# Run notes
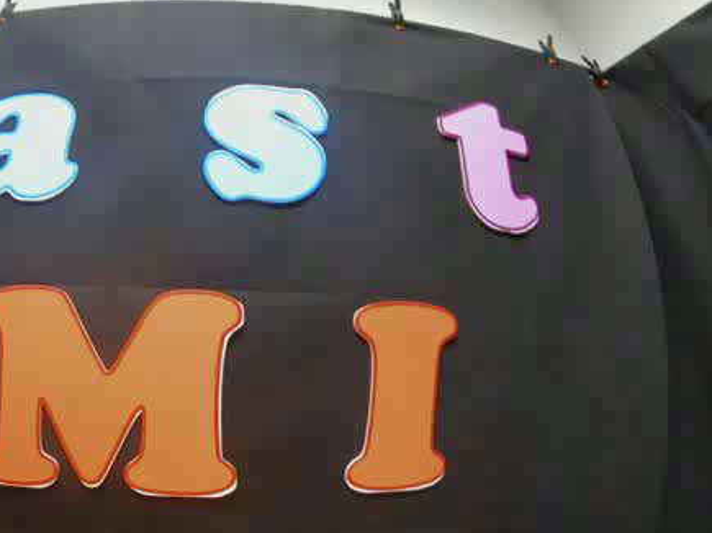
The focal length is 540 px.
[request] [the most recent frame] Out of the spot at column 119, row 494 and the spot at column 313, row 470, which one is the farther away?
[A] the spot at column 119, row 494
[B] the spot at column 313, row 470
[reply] [B]
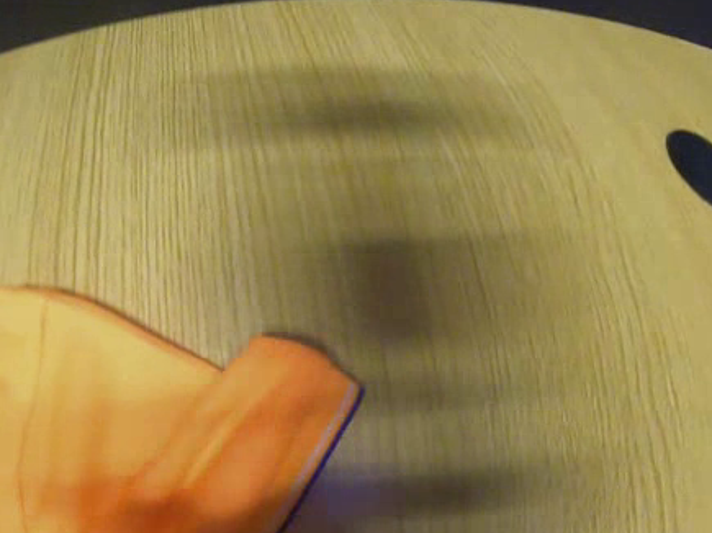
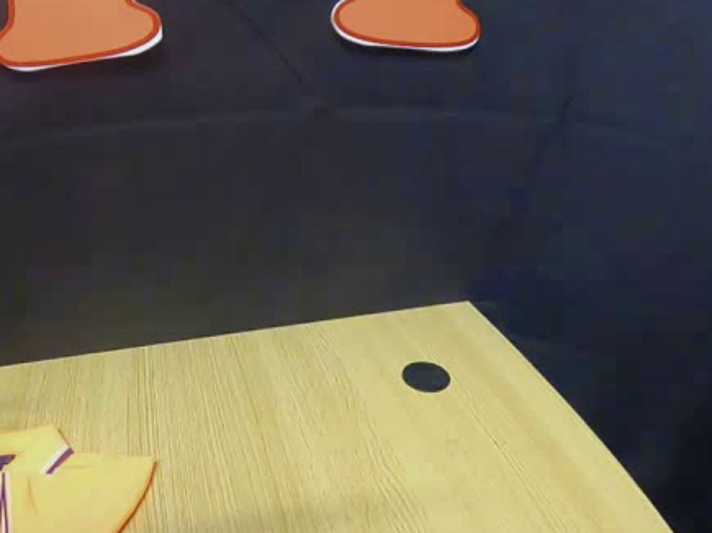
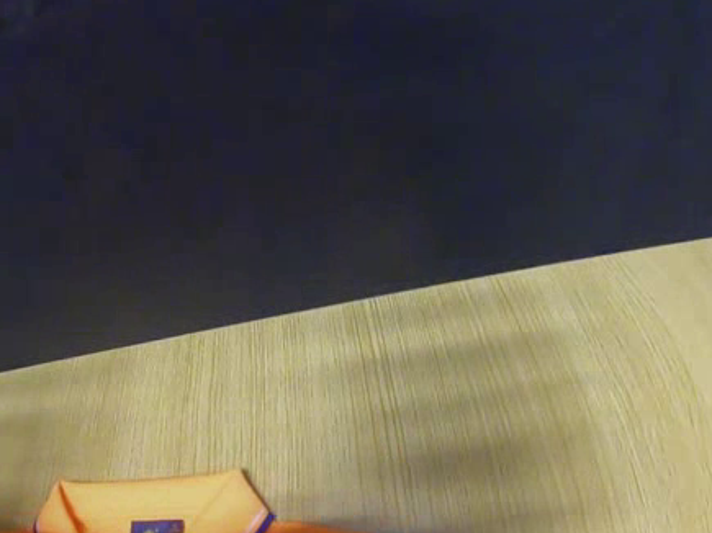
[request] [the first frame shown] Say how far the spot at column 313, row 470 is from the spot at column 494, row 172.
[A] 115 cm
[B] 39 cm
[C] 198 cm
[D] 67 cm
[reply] [D]
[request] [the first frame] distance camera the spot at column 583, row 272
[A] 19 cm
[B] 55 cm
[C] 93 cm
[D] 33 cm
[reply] [C]
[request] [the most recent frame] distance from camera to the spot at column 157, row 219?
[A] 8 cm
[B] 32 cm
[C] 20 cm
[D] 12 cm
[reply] [B]
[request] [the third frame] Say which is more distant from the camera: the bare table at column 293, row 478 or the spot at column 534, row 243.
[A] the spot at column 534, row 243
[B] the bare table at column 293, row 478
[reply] [A]
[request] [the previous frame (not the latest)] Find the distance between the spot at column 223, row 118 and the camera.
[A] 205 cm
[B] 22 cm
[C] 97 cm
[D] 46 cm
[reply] [D]
